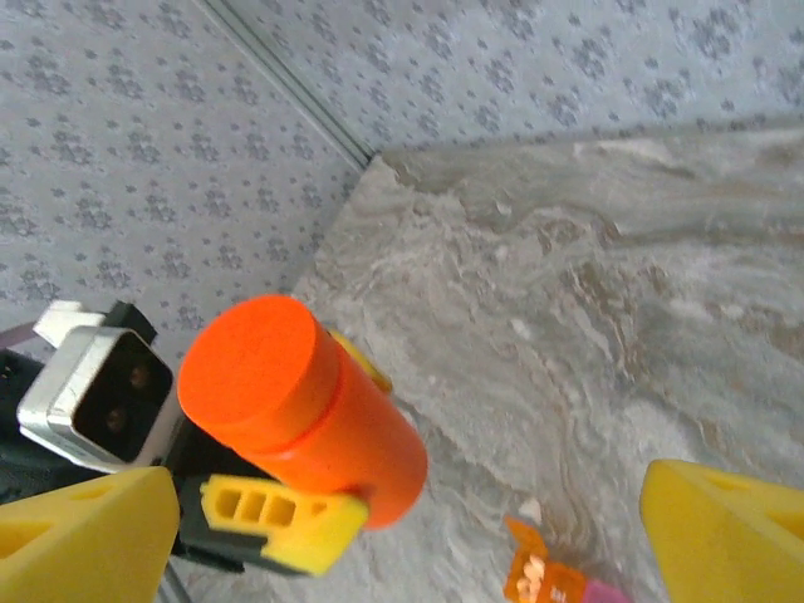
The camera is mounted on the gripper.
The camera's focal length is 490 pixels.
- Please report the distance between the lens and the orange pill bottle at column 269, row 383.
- 14.9 cm
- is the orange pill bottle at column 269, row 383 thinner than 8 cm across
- yes
